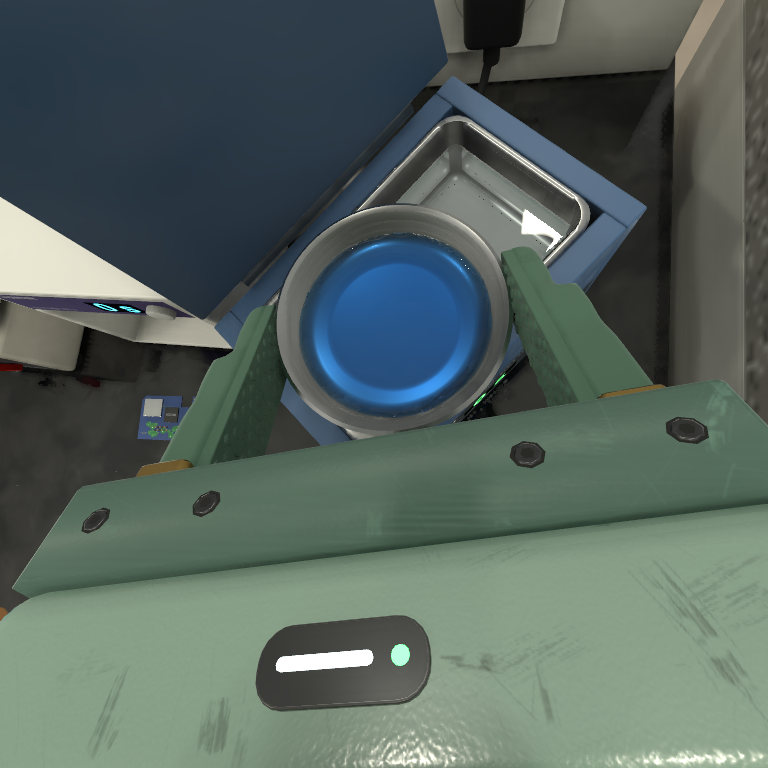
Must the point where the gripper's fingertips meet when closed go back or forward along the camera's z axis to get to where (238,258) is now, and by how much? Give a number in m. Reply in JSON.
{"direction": "forward", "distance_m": 0.049}

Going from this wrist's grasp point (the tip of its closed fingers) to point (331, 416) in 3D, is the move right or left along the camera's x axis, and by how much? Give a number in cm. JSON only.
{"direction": "left", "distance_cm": 1.9}

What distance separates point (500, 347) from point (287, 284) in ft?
0.248

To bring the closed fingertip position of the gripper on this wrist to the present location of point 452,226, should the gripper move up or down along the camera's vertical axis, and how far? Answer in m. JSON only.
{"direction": "up", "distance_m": 0.024}

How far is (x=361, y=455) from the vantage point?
0.067 meters

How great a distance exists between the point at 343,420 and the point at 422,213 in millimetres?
75

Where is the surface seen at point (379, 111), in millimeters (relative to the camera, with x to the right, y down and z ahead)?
(-2, -128, 196)

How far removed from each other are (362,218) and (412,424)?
74 mm

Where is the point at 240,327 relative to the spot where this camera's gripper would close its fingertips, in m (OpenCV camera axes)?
(-0.075, 0.000, 0.062)

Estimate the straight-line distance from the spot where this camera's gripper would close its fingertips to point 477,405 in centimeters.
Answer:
16.3

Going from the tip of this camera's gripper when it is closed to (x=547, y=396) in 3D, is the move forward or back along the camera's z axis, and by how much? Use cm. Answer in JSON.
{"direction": "back", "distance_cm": 4.2}

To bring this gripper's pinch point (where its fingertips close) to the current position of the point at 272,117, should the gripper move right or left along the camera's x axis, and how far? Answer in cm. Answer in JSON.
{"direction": "left", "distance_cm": 4.7}

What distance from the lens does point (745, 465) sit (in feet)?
0.165

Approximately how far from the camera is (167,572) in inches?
2.37

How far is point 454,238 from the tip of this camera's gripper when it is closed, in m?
0.031

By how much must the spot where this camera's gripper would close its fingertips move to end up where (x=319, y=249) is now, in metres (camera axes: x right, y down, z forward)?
(-0.025, -0.019, -0.001)

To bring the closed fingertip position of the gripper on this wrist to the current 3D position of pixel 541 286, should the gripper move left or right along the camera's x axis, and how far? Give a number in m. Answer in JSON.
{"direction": "right", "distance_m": 0.041}

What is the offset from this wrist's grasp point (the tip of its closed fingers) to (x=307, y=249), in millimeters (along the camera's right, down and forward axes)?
(-29, -18, -3)

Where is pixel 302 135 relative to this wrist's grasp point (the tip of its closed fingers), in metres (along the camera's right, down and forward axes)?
(-0.037, -0.079, 0.031)

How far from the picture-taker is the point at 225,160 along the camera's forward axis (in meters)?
0.168
